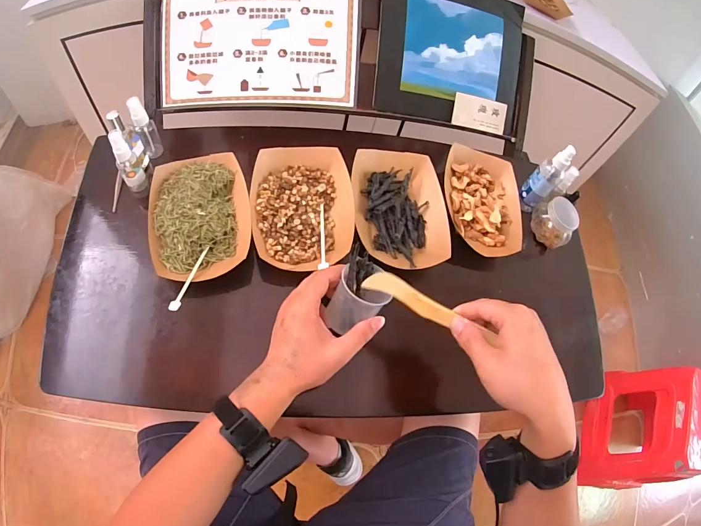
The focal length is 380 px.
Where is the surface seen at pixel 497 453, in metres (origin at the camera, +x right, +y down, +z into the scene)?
(0.130, 0.153, 0.271)

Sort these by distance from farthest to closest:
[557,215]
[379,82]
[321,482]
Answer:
[321,482], [379,82], [557,215]

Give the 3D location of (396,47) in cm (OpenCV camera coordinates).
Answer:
(8.1, -32.6, 50.6)

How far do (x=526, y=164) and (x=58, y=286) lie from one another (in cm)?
75.6

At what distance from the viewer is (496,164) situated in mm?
537

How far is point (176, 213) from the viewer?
0.405 meters

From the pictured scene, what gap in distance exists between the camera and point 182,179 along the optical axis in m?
0.428

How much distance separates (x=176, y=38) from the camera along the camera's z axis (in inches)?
17.91

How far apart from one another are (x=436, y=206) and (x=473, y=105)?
217 millimetres

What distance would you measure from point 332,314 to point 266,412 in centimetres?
12.0

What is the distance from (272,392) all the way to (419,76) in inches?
19.33

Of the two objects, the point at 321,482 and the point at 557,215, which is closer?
the point at 557,215

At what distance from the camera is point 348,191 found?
18.31 inches

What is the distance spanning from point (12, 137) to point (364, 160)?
5.067 feet

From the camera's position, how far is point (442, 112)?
0.563 m

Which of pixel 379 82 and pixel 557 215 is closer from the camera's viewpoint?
pixel 557 215

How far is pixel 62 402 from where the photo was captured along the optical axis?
78.4cm

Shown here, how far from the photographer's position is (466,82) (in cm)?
54.3

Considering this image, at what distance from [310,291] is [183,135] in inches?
32.43

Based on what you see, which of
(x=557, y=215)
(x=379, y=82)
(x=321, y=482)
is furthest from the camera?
(x=321, y=482)

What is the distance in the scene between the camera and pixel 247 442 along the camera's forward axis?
1.006 feet

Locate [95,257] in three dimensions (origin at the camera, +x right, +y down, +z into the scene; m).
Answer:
(-0.316, -0.015, 0.396)
